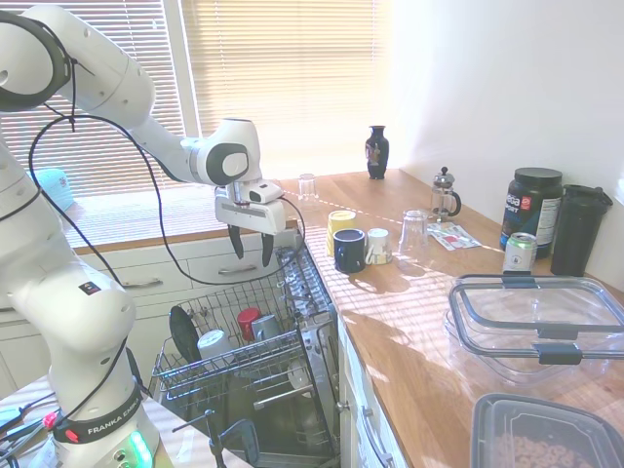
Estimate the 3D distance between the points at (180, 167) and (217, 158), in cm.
9.5
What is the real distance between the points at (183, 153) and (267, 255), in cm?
31.0
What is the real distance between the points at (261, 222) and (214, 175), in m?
0.17
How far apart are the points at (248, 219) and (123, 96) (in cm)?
40.5
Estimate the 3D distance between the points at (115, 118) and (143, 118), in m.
0.04
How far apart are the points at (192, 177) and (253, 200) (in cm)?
13.7
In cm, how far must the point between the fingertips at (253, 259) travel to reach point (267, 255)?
5.7
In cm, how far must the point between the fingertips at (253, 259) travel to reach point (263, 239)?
9.1
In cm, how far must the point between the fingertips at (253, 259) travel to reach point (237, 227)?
9.1
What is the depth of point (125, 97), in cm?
56.0
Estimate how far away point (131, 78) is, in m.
0.56
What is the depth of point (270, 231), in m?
0.87
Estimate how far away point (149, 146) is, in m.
0.74
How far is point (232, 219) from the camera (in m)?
0.93
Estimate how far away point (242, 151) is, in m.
0.79
